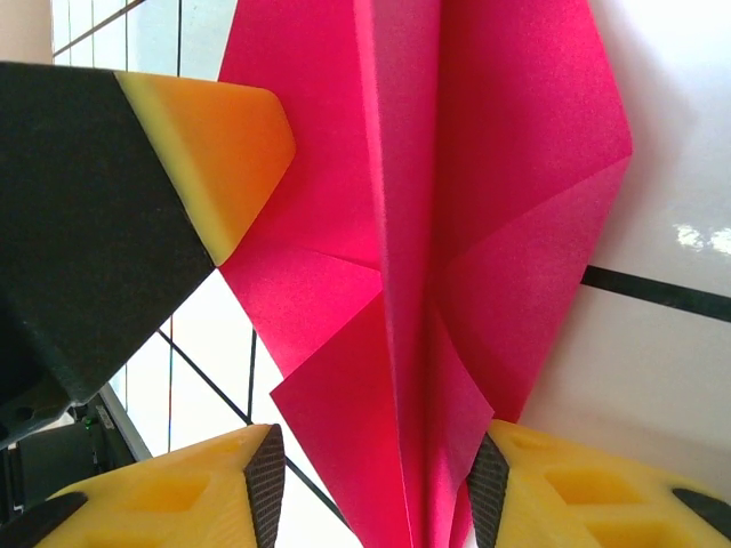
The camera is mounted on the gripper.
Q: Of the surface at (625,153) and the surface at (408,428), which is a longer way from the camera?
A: The surface at (408,428)
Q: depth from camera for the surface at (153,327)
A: About 81 millimetres
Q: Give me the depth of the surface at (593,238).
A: About 84 millimetres
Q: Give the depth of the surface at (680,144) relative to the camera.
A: About 75 millimetres
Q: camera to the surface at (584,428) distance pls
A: About 90 millimetres
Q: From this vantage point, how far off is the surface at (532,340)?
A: About 94 millimetres
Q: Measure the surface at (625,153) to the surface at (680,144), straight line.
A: About 8 millimetres
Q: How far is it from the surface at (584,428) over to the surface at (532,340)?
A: About 20 millimetres
